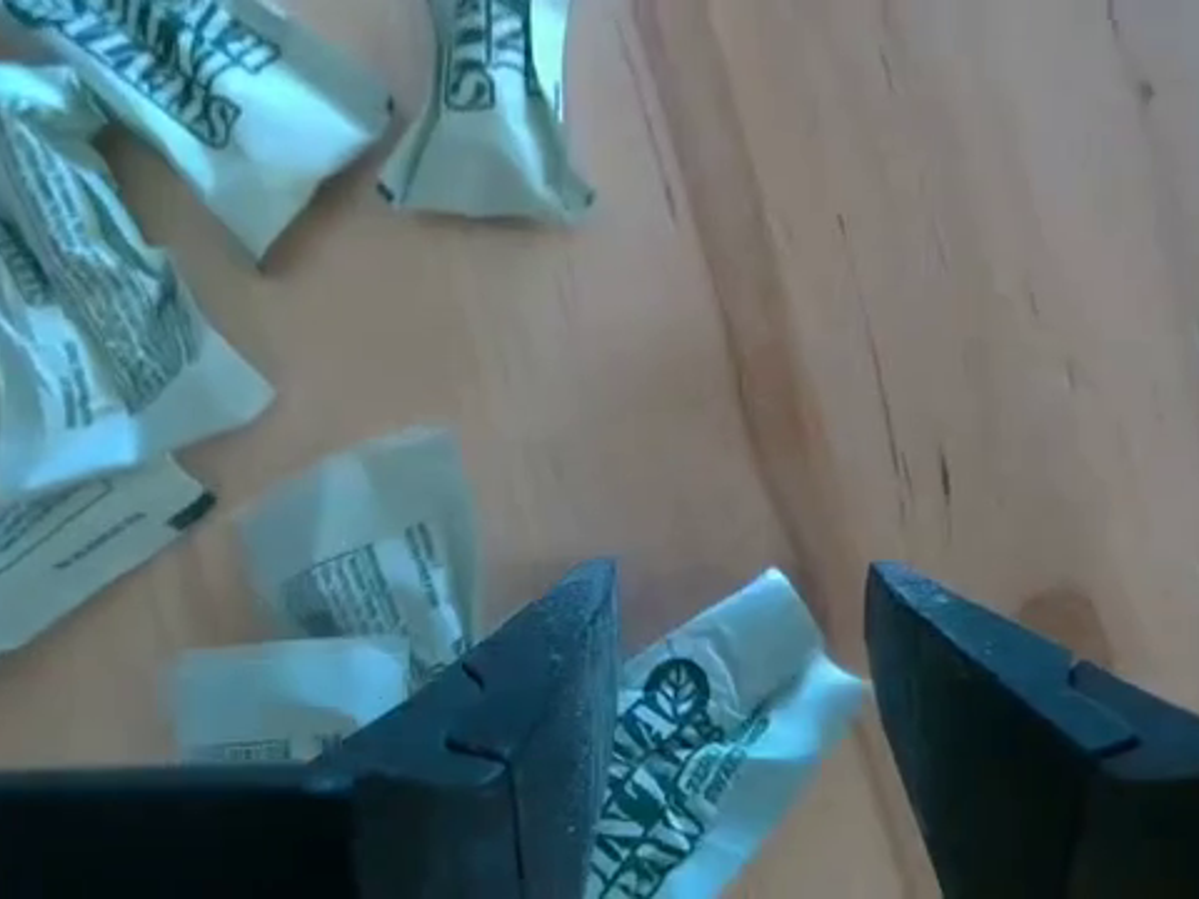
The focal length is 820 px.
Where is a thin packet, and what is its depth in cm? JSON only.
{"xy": [121, 375], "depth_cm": 10.2}
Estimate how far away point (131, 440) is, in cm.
10.2
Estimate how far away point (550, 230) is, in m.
0.111
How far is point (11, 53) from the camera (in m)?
0.107
